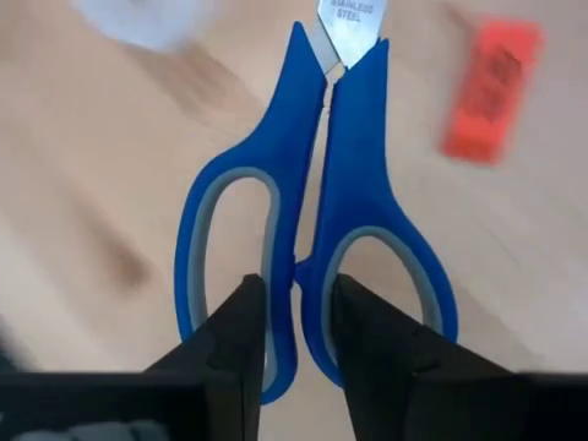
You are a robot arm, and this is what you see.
Between point [554, 136] and point [164, 71], which is nearer the lens?
Answer: point [554, 136]
Between point [4, 123] and point [546, 154], which is nearer the lens?
Answer: point [546, 154]
Between point [66, 366] and point [352, 72], which is nearer the lens?
Answer: point [352, 72]
I'm checking: point [170, 210] further than 5 in from the camera?
Answer: yes
Say how far point [170, 210] is from point [164, 71]. Measure in inches.
Answer: 2.5 in
